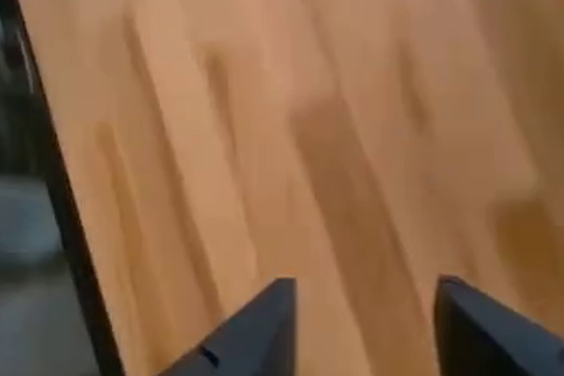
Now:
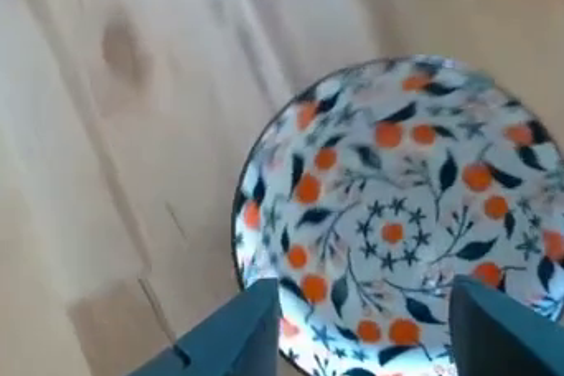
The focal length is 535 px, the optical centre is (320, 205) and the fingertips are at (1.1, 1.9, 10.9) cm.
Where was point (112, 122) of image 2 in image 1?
out of view
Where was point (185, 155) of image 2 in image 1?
[371, 11]
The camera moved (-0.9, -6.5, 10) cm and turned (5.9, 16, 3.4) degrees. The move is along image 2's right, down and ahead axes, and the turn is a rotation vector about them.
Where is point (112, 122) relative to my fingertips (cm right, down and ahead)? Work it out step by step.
Match in image 1: out of view, so can't triangulate
Depth ≈ 24.7 cm
Right of the camera = (x − centre x) × depth / focal length = (112 − 320) × 24.7 / 535 = -9.6 cm
Down from the camera = (y − centre y) × depth / focal length = (122 − 205) × 24.7 / 535 = -3.8 cm
Offset = (right, down, depth) − fingertips = (-9.6, -3.8, 24.7) − (1.1, 1.9, 10.9) = (-10.7, -5.7, 13.8) cm
Between the fingers? no
